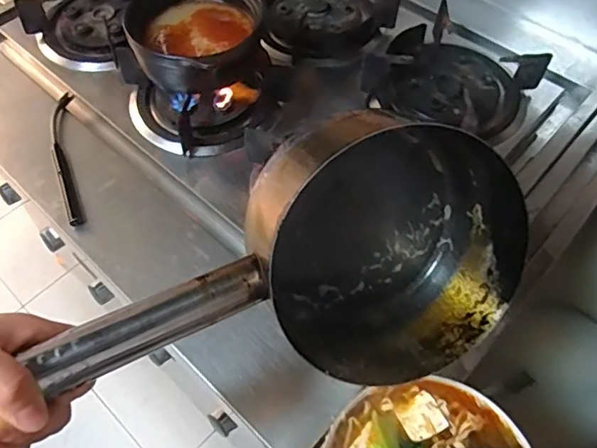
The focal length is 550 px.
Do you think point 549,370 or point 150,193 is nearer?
point 150,193

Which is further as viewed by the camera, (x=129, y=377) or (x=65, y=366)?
(x=129, y=377)

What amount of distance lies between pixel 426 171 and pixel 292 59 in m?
0.46

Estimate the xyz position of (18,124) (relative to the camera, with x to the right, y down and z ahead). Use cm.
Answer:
(-40.9, -14.4, 76.5)

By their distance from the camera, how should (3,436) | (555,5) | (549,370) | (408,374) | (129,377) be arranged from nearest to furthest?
(3,436), (408,374), (549,370), (555,5), (129,377)

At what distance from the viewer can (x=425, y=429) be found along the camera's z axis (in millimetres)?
482

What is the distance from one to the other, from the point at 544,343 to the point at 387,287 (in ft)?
1.73

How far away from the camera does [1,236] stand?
5.267 ft

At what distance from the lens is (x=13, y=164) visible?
0.70 meters

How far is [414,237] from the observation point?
46.1 cm

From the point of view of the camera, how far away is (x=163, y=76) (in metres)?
0.70

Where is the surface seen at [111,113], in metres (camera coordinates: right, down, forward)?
(-0.288, -0.170, 0.817)

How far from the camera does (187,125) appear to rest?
29.08 inches

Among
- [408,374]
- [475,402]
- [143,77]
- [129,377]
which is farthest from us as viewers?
[129,377]

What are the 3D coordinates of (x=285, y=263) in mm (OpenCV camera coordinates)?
(-11, 30, 430)

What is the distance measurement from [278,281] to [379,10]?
1.981ft

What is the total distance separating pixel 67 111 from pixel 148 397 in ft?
2.45

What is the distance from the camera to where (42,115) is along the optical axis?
2.461 feet

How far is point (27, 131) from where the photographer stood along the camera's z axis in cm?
74.3

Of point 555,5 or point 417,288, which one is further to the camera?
point 555,5

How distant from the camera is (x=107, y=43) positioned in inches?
32.91

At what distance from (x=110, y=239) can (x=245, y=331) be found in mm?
206

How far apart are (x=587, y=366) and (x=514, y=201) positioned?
0.55m
